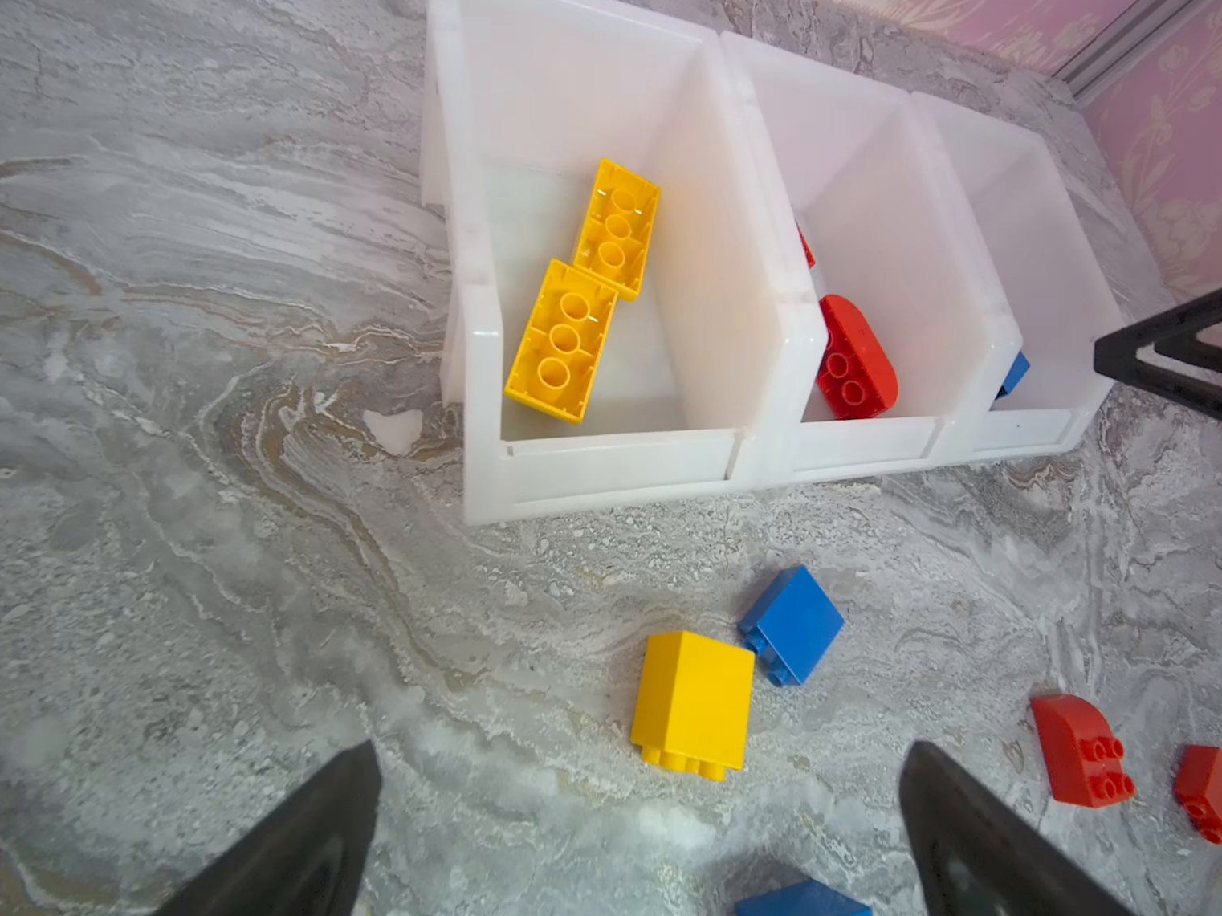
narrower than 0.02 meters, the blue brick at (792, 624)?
no
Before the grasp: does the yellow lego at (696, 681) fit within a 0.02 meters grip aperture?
no
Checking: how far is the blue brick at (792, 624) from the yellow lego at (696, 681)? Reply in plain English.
The yellow lego at (696, 681) lies at a distance from the blue brick at (792, 624) of about 0.063 meters.
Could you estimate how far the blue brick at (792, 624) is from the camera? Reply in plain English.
The distance between the lens and the blue brick at (792, 624) is 0.237 meters.
